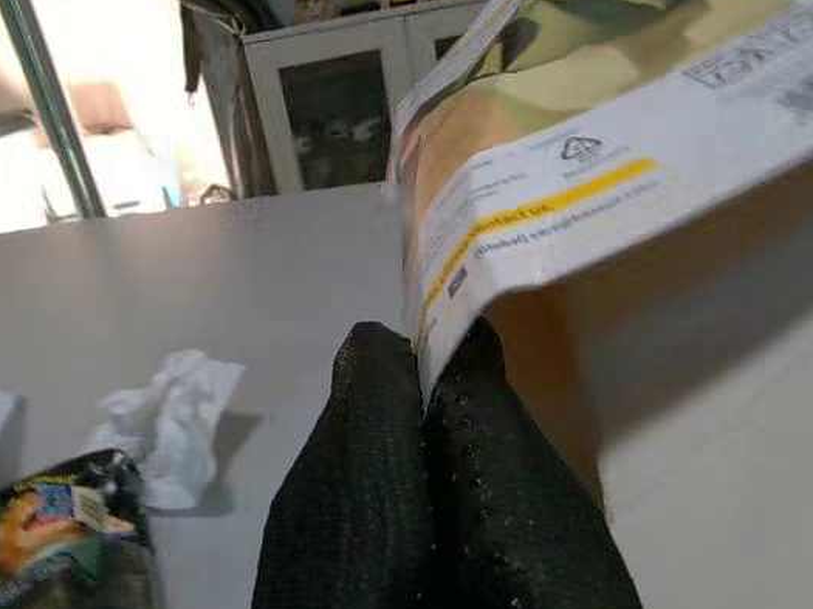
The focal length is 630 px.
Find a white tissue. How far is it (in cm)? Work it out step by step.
Position in the image: (163, 423)
Opposite edges: (144, 482), (186, 350)
Apparent span = √((186 - 144)² + (482 - 350)²) = 139 px
Actual span ≈ 6.4 cm
Depth = focal length × actual span / apparent span = 630 × 6.4 / 139 = 29.0 cm
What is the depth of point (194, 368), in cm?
30.3
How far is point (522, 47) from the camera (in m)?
0.116
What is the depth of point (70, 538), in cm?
22.8
